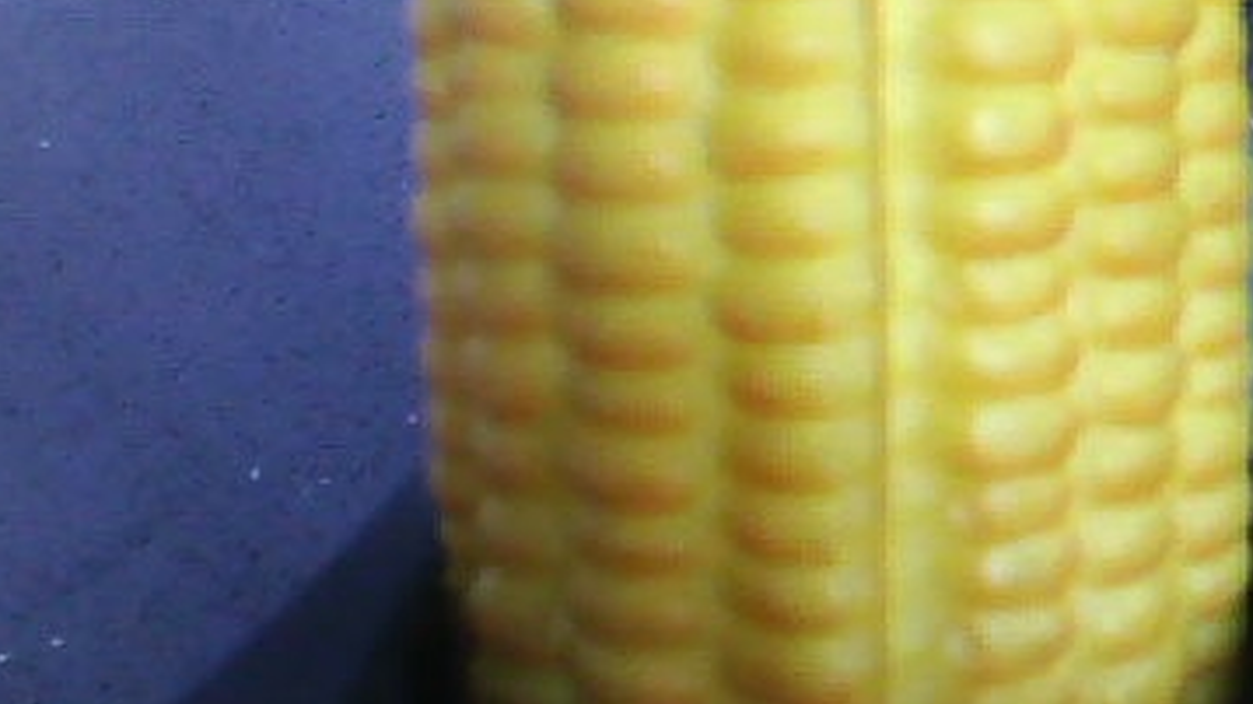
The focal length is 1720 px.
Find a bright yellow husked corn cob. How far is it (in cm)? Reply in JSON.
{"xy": [827, 215], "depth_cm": 8.5}
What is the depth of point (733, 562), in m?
0.087
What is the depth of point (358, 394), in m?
0.496
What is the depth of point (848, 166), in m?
0.085
